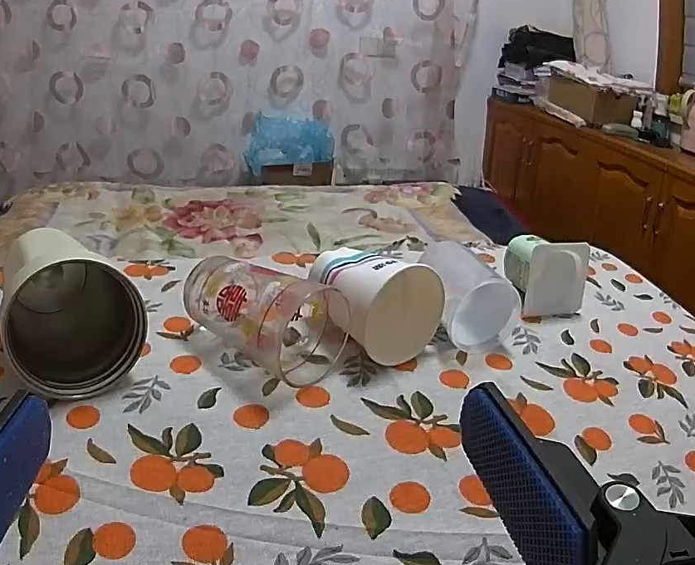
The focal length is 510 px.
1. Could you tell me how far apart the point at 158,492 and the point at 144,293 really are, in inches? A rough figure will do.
8 inches.
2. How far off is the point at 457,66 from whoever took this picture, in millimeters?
2187 millimeters.
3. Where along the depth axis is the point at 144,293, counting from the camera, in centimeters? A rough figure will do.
41 centimeters.
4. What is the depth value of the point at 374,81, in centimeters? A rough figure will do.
216 centimeters.
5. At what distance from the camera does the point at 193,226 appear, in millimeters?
1257 millimeters.
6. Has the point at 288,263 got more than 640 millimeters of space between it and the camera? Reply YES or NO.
NO.
